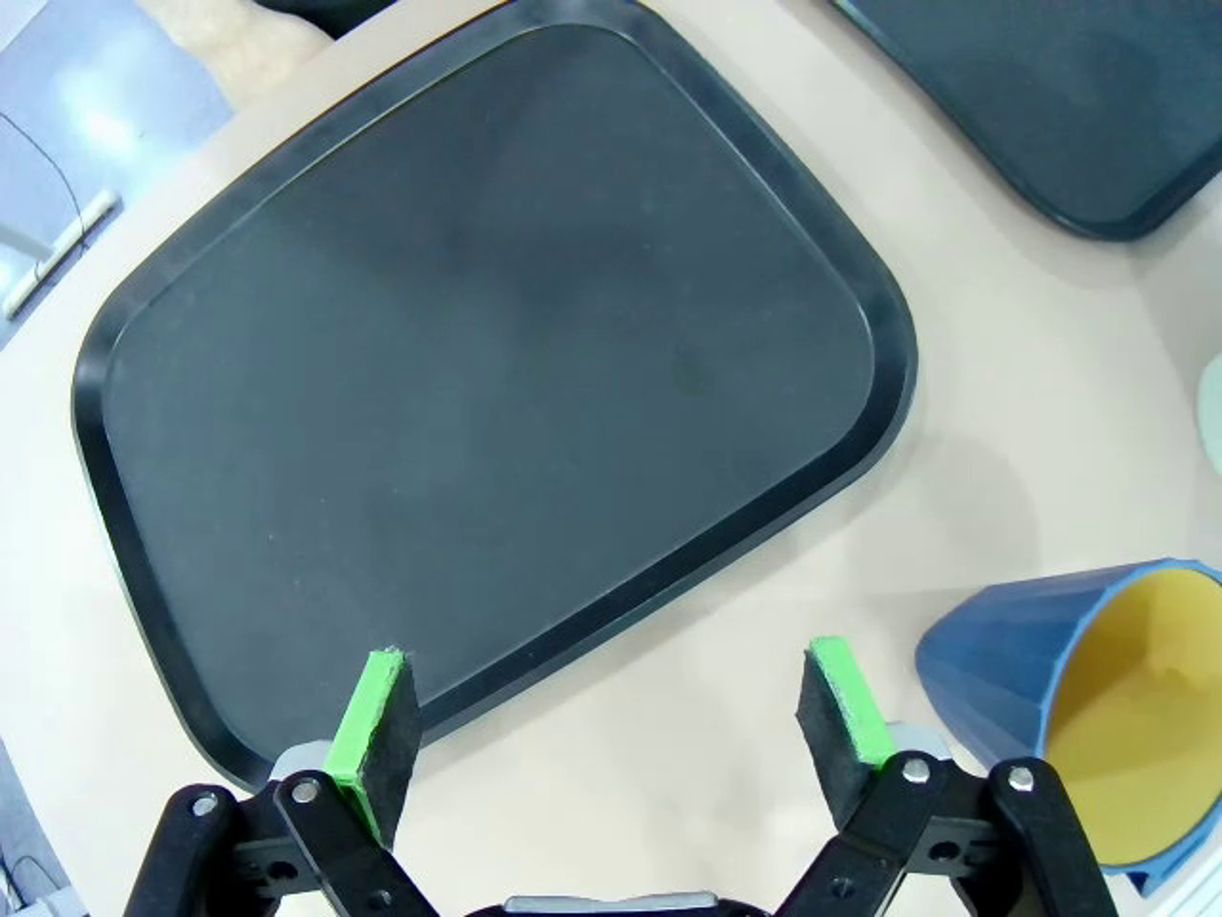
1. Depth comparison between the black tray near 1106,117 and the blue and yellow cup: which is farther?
black tray
